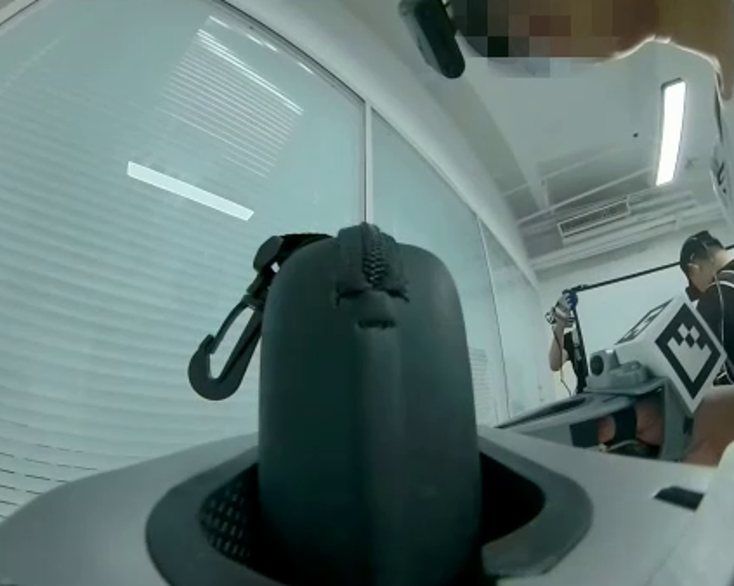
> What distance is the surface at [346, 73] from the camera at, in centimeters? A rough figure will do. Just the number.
99
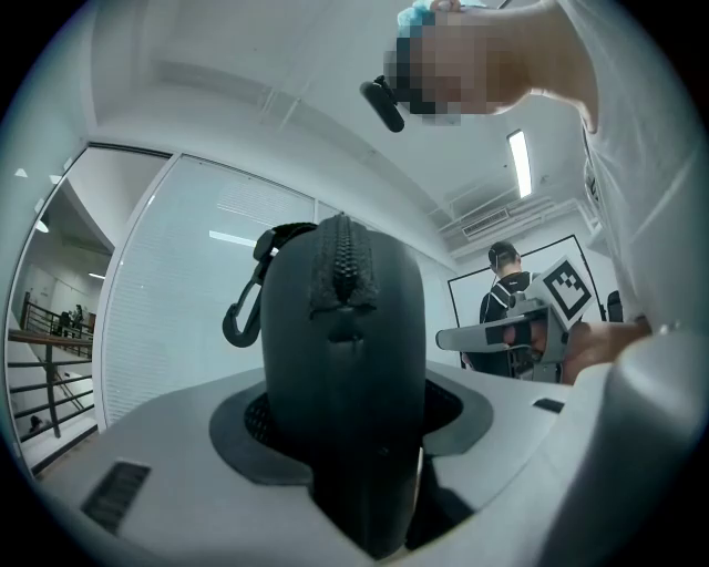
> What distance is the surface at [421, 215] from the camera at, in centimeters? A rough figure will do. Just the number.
309
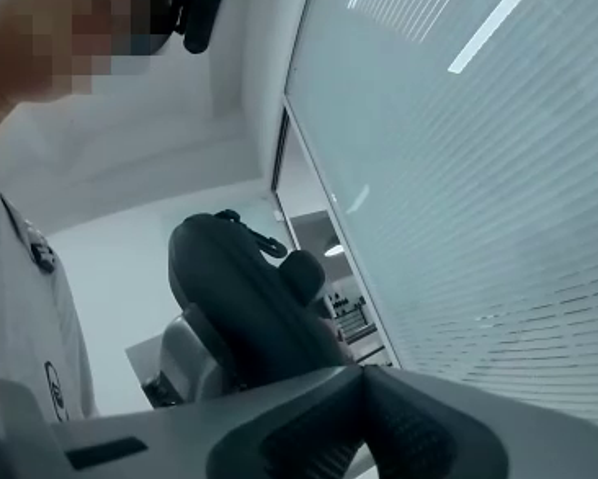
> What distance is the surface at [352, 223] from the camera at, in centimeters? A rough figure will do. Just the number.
96
